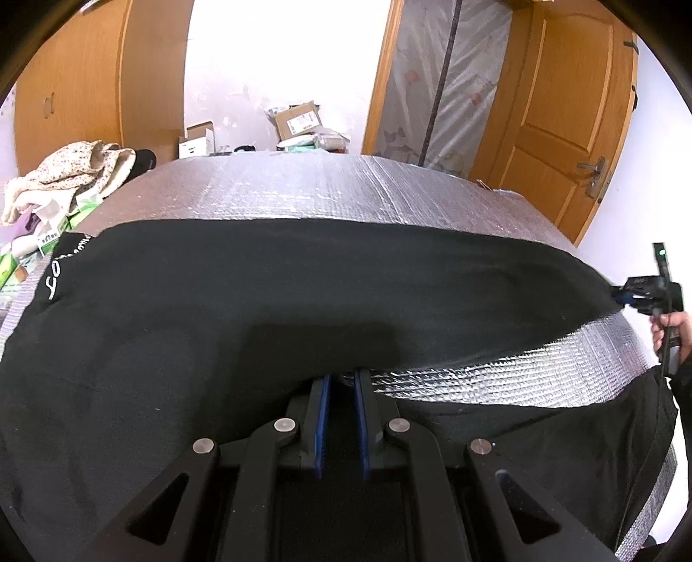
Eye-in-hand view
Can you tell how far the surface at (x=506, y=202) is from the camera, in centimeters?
48.5
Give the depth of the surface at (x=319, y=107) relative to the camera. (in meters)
1.022
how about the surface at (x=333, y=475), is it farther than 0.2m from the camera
nope
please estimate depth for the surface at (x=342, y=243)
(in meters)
0.192
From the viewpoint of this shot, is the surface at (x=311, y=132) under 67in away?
yep
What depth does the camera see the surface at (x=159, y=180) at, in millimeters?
330
